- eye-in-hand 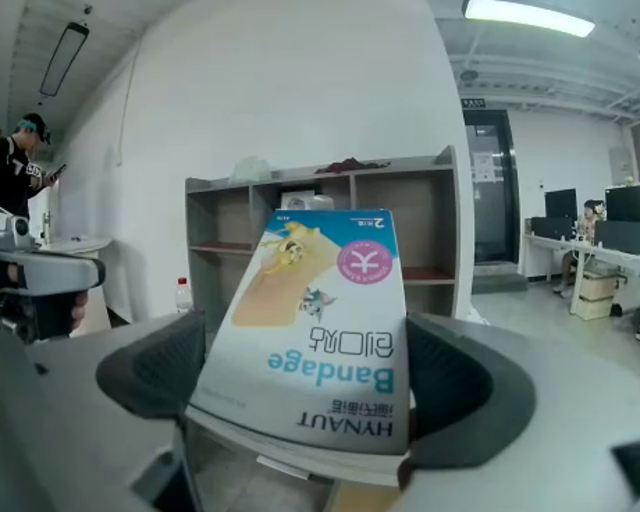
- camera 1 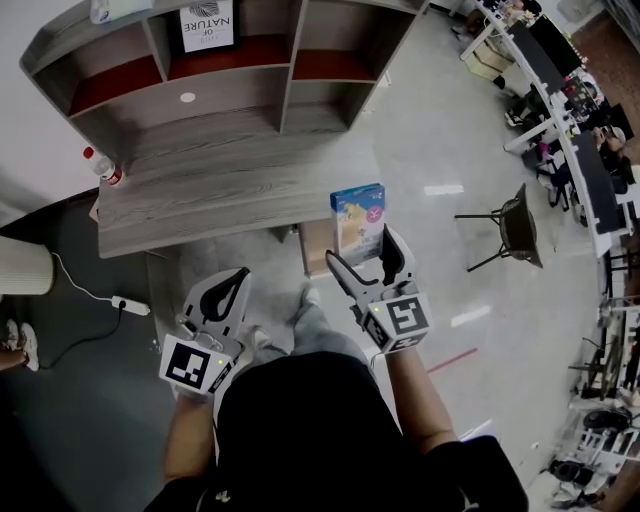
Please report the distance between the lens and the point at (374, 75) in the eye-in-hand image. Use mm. About 517 millimetres.
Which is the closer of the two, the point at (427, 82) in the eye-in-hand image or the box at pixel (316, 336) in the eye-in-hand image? The box at pixel (316, 336) in the eye-in-hand image.
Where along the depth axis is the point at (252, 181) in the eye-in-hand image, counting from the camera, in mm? About 577 millimetres.
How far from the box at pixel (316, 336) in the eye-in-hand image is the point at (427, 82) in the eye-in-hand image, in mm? About 766 millimetres.
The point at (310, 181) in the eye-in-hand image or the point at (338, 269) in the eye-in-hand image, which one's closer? The point at (338, 269) in the eye-in-hand image.
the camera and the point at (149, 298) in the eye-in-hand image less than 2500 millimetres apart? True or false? True.
